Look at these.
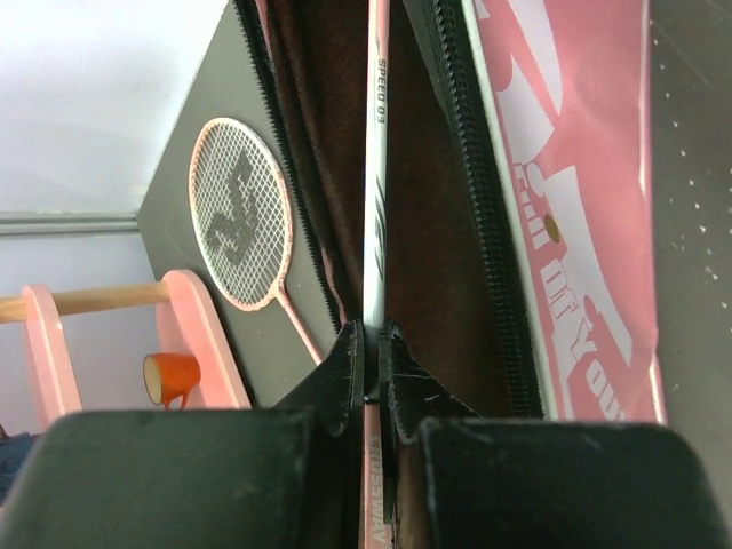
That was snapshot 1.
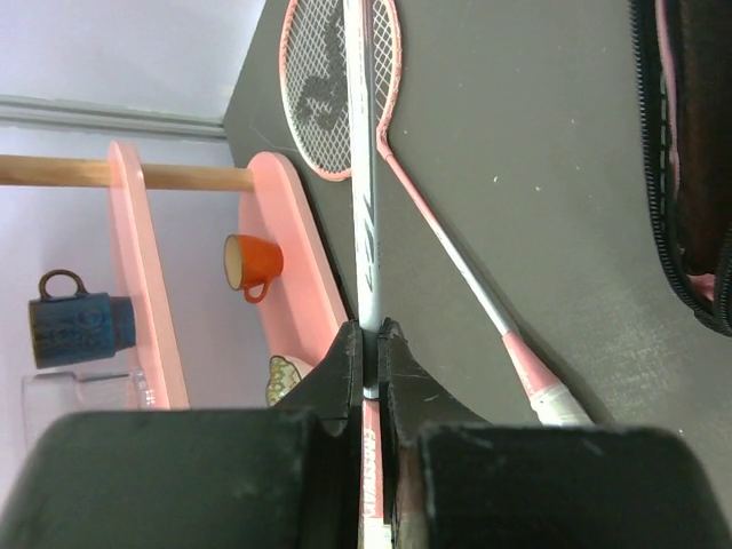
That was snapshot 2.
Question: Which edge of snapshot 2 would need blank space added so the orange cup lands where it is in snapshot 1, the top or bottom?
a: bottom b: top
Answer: b

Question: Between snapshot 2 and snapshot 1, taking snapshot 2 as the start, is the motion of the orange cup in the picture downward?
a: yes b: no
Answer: a

